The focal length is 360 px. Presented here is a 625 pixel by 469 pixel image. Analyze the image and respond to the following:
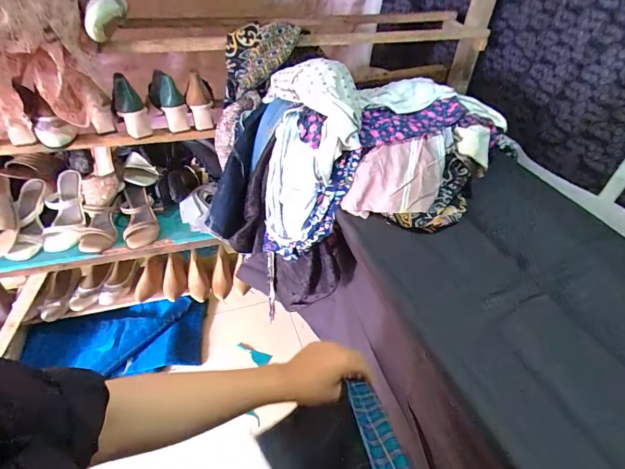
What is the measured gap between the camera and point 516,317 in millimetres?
536

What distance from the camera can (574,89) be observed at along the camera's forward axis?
84.7 cm

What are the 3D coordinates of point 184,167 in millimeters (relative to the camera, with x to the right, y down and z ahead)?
(-396, -206, 1119)

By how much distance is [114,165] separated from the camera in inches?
42.00

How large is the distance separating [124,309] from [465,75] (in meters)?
1.461

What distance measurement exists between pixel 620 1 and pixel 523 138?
0.342 metres

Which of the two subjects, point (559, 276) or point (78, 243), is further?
point (78, 243)

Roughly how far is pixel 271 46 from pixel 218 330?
118.1 cm

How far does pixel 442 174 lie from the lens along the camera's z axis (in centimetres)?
69.2

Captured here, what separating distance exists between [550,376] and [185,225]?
2.825 ft

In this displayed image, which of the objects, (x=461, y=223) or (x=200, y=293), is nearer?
(x=461, y=223)

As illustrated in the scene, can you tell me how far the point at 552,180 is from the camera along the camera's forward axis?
0.895 meters

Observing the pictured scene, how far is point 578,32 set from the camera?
82.7cm

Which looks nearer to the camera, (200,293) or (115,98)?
(115,98)

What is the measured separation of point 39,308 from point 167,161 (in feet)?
2.081

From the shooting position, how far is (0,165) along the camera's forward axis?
101.8 centimetres

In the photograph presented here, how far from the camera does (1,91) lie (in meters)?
0.671

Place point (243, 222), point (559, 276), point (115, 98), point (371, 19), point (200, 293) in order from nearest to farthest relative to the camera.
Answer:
point (559, 276)
point (243, 222)
point (115, 98)
point (371, 19)
point (200, 293)

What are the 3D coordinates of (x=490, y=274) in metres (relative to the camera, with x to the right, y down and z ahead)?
(0.287, 0.064, 0.584)

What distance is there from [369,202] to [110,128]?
67.8 cm

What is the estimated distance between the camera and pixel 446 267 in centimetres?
60.5

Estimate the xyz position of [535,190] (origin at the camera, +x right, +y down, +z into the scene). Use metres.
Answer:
(0.455, -0.089, 0.740)

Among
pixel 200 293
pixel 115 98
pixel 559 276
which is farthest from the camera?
pixel 200 293
